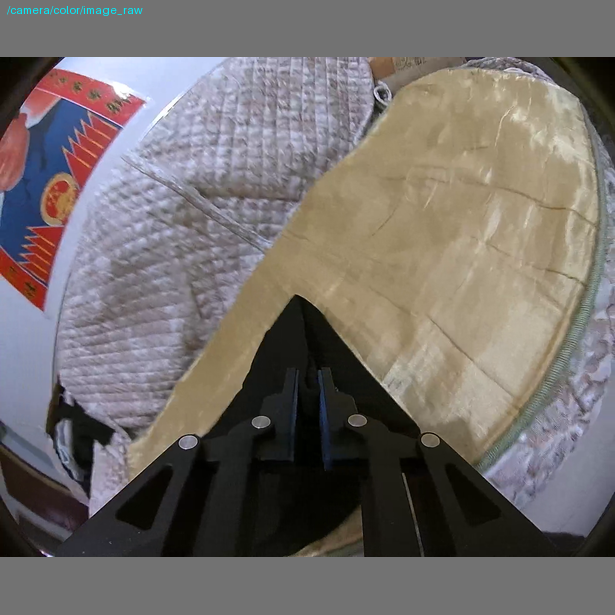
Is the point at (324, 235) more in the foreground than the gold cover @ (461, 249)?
no
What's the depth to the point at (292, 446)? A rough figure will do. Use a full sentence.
The point at (292, 446) sits 68 mm from the camera.
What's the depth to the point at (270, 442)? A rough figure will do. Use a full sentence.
From the lens, the point at (270, 442) is about 70 mm away.
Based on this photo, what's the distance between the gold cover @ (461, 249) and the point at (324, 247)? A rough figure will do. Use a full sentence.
The segment joining the gold cover @ (461, 249) and the point at (324, 247) has a length of 188 mm.
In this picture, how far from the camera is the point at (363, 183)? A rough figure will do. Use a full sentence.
The camera depth at the point at (363, 183) is 306 mm.
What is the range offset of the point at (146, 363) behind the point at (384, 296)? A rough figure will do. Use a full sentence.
The point at (146, 363) is more remote from the camera than the point at (384, 296) by 338 mm.
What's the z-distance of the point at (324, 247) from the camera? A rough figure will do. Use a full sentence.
The distance between the lens and the point at (324, 247) is 306 mm.
